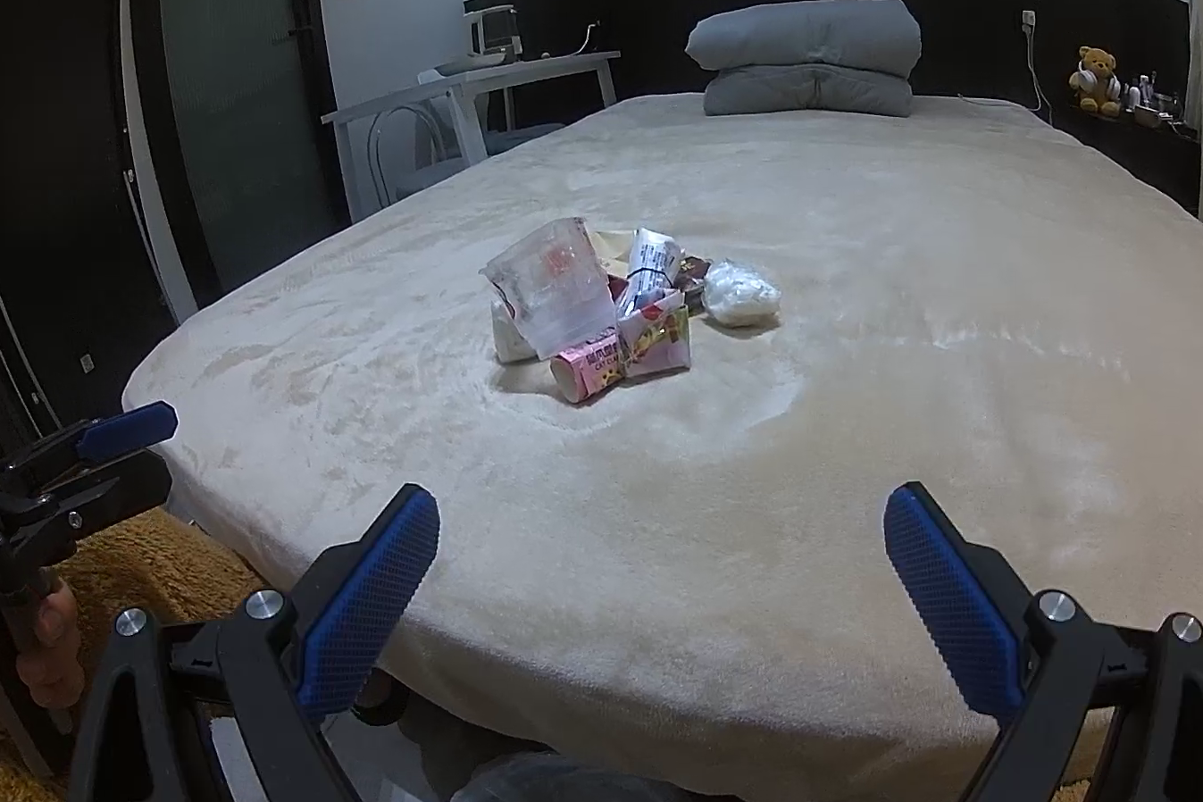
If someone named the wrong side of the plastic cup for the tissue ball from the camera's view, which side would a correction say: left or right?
Right.

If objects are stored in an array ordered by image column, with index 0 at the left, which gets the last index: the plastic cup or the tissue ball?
The tissue ball.

